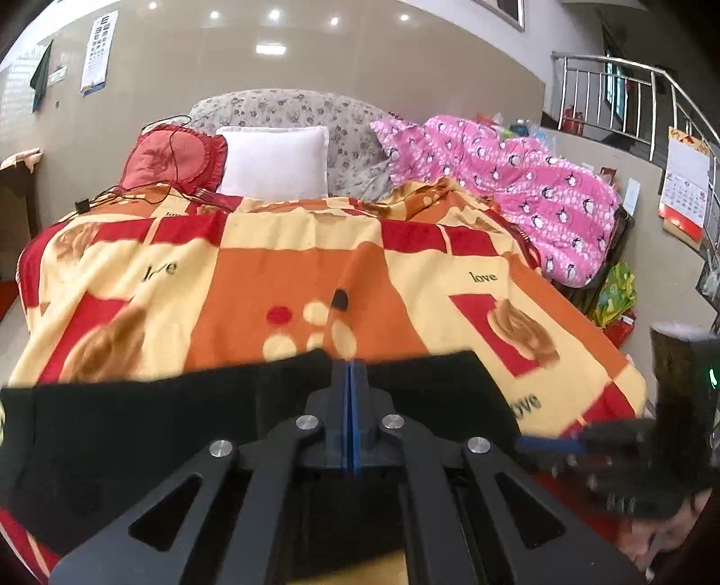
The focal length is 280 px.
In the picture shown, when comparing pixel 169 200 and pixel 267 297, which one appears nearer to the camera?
pixel 267 297

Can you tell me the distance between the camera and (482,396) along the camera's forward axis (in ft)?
0.57

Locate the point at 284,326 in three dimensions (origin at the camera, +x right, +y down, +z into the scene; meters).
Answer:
(-0.060, 0.032, 0.264)

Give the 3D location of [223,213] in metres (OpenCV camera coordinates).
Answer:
(-0.180, -0.119, 0.370)

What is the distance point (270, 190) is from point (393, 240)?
54.2 centimetres

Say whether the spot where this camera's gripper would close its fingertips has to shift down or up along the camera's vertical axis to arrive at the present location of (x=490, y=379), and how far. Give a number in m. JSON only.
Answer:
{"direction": "down", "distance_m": 0.033}

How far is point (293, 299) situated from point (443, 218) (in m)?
0.60

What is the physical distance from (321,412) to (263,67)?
56.49 inches

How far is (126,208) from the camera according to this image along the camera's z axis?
54.0cm

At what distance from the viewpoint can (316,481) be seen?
0.07 metres

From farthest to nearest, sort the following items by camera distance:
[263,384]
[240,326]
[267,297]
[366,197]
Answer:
[366,197]
[267,297]
[240,326]
[263,384]

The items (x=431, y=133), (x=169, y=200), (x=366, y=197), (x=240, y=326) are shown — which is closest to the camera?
(x=240, y=326)

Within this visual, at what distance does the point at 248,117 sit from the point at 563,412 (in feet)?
3.83

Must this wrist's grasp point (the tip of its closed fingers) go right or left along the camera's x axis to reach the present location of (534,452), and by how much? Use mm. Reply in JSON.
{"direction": "right", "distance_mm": 123}

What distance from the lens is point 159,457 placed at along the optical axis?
114 millimetres

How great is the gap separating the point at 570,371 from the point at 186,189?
99.0 centimetres

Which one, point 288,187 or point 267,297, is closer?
point 267,297

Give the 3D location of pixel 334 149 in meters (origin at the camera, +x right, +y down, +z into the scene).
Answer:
(-0.043, -0.559, 0.971)

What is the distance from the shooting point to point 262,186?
0.79 metres

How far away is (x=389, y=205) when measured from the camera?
2.701 feet

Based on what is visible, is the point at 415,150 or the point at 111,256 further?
the point at 415,150

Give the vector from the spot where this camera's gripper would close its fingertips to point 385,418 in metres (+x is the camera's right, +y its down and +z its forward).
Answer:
(0.013, 0.004, -0.050)

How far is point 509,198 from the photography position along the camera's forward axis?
0.91 m

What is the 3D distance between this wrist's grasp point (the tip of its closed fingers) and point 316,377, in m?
0.06

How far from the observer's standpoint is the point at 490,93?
50.02 inches

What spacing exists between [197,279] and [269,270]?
9.1cm

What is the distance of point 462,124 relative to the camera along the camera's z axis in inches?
43.48
